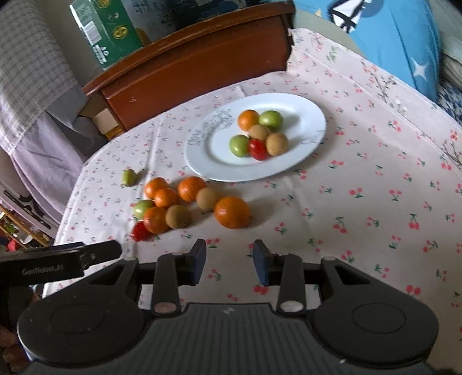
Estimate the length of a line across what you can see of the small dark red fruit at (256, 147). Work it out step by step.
Physical size ≈ 2.7 cm
Endpoints: (254, 139), (261, 160)
Size in the image = √((261 − 254)² + (160 − 139)²) = 22 px
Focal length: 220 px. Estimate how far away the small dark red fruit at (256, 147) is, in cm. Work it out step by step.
Depth = focal length × physical size / size in the image = 220 × 2.7 / 22 = 27.0 cm
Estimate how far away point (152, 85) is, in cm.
41.9
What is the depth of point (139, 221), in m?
0.275
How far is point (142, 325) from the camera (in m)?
0.046
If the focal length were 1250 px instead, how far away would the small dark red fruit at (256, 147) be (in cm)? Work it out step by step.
Depth = focal length × physical size / size in the image = 1250 × 2.7 / 22 = 153.4 cm
